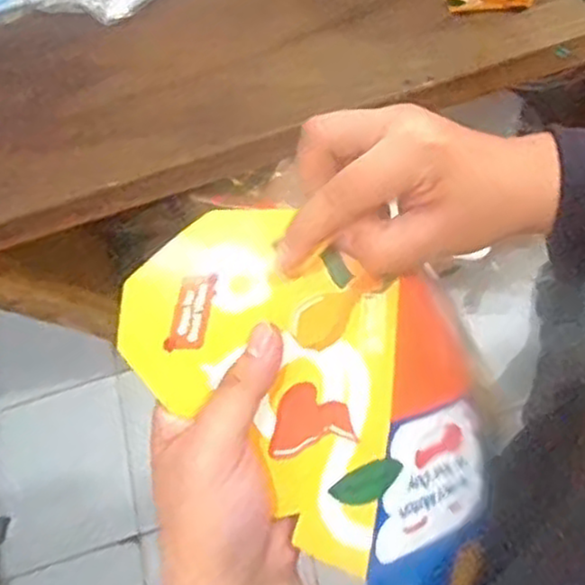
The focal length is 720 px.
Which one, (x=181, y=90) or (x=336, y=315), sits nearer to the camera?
(x=336, y=315)

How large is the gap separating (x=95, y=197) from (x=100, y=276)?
271 mm

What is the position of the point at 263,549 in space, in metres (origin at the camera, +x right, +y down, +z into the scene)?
(-0.008, 0.103, 0.335)

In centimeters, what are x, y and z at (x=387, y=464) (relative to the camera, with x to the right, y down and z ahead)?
(4.4, 7.4, 33.9)

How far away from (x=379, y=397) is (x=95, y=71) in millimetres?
568

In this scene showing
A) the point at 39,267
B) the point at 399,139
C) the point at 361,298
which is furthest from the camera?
the point at 39,267

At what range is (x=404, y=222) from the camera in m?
0.31

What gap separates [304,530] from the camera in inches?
13.32

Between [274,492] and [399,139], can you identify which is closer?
[399,139]

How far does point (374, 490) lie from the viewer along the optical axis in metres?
0.34

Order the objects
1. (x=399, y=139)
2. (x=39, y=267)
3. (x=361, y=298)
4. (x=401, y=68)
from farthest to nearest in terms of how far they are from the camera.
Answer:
1. (x=39, y=267)
2. (x=401, y=68)
3. (x=361, y=298)
4. (x=399, y=139)

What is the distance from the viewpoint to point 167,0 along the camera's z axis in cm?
75.4

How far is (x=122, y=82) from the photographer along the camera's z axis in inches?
29.78

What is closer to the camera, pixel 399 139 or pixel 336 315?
pixel 399 139

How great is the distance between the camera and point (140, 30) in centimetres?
75.7

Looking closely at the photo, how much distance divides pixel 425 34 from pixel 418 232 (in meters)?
0.47

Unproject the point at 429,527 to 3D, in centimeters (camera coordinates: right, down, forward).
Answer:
(6.8, 11.0, 36.6)

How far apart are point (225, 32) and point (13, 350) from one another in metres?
1.11

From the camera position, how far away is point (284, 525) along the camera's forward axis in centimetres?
34.2

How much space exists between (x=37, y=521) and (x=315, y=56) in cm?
122.3

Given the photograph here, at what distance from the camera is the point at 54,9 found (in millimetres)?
779

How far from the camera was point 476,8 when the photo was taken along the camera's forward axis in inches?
26.56

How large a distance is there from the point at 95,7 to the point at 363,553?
0.64 meters
